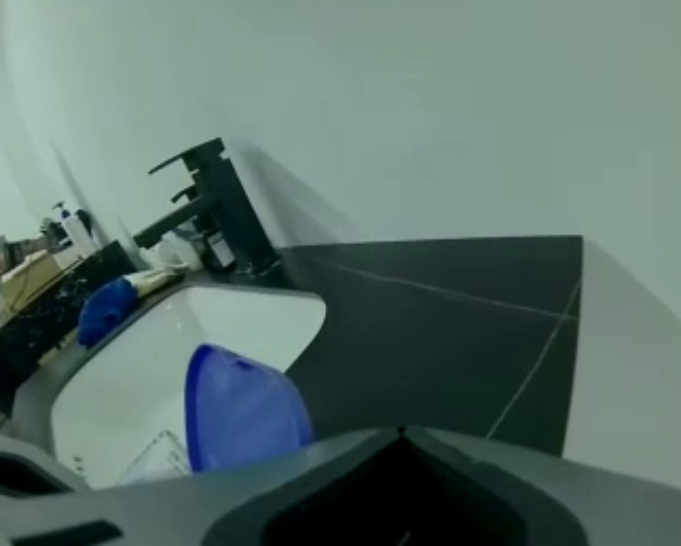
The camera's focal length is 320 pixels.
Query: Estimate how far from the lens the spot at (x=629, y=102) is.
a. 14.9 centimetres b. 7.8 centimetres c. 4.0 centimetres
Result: a.
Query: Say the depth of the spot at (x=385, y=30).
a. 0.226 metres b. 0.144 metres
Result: a.
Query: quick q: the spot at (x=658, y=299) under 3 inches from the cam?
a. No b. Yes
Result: a.
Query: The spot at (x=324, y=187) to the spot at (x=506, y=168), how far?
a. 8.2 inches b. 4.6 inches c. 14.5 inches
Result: a.
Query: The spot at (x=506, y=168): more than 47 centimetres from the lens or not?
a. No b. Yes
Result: a.
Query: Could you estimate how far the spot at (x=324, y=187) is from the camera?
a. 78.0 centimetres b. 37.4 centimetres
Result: b.
